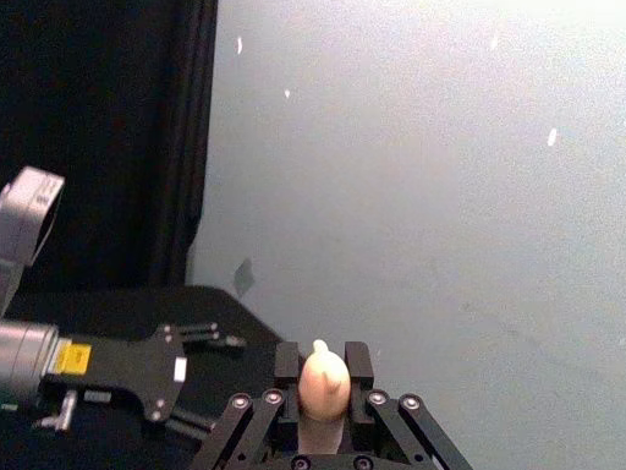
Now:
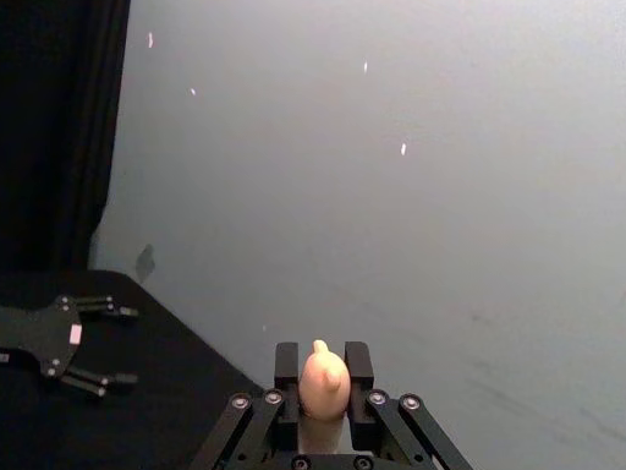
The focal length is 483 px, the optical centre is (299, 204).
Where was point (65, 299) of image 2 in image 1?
[167, 327]
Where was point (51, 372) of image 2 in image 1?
[156, 416]
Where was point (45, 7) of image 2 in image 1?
[137, 21]
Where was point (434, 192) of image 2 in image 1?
[601, 190]
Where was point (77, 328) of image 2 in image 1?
[182, 362]
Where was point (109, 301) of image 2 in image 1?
[214, 329]
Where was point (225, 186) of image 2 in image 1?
[328, 193]
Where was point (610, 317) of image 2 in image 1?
out of view
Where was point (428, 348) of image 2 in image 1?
[602, 387]
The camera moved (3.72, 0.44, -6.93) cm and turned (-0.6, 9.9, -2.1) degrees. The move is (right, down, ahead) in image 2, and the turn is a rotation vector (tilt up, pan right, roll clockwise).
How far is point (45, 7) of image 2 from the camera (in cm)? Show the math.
Same point in image 1: (137, 21)
Lens distortion: small
With the camera's turn undone = (137, 21) rotated by (0.6, -9.9, 2.1) degrees = (44, -7)
Disparity in y = -7 - 7 = -14 px
Pixels from centre = -7 - 204 = -211 px
Depth = (focal length * move down - pixels from centre * move ahead) / disparity = (483 * 0.44 - (-211) * (-6.93)) / (-14) = (212.52 - 1462.23) / (-14) = -1249.71 / (-14) = 89.3 cm
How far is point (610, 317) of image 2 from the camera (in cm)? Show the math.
Same point in image 1: out of view, so can't triangulate
Depth ≈ 38.5 cm
